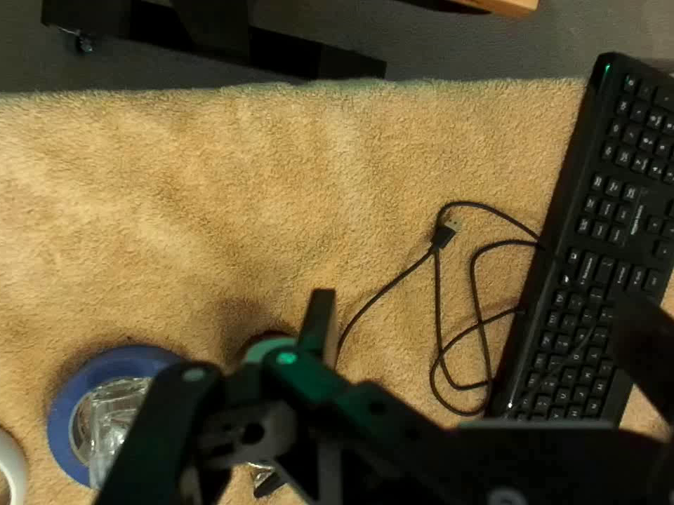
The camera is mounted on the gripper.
the spot at pixel (643, 194) depth estimate = 438 mm
distance the spot at pixel (383, 301) to the spot at pixel (582, 22) = 1155 mm
camera-to-spot at pixel (220, 456) distance = 114 mm
distance camera to the spot at pixel (550, 362) = 444 mm
closest between the spot at pixel (582, 22) and the spot at pixel (408, 382) = The spot at pixel (408, 382)
